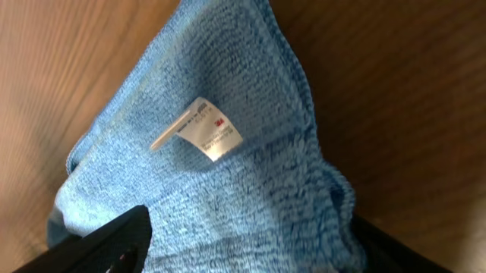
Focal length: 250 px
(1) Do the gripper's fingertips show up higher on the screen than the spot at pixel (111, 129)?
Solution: no
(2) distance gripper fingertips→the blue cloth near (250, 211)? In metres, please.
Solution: 0.010 m
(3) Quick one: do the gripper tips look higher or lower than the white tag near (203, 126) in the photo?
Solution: lower
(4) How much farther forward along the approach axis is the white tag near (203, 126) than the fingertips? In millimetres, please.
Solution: 27 mm
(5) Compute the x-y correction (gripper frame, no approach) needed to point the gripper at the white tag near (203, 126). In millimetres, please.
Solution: 16 mm left / 30 mm up
